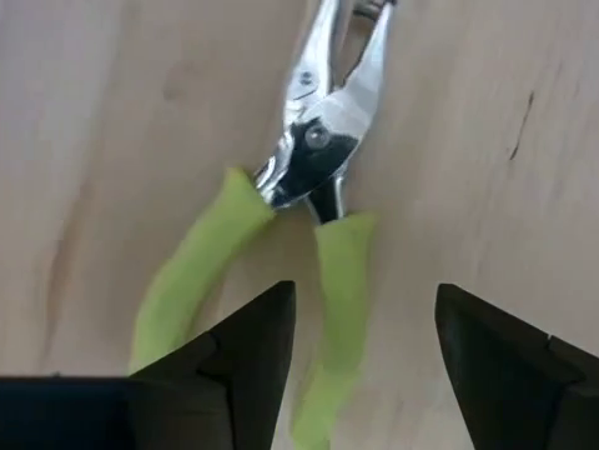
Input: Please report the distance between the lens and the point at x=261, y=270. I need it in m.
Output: Roughly 0.126 m.
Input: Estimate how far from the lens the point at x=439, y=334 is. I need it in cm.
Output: Roughly 9.9 cm from the viewpoint.
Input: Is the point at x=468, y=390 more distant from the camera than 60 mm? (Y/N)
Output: Y
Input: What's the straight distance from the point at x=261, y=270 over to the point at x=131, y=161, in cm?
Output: Roughly 5.1 cm.
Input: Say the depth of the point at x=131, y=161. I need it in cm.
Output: It's roughly 12.5 cm from the lens.
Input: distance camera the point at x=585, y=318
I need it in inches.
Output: Estimated at 5.0 in.
